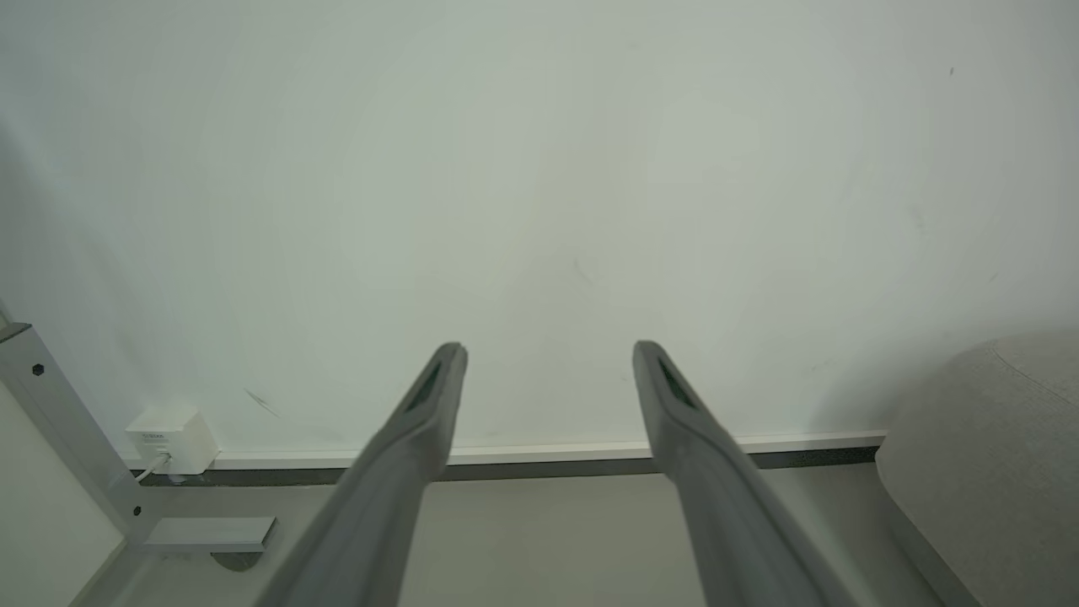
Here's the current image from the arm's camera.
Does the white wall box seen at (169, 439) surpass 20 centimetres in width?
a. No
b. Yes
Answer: a
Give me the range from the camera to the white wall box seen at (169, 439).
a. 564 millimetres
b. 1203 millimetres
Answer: a
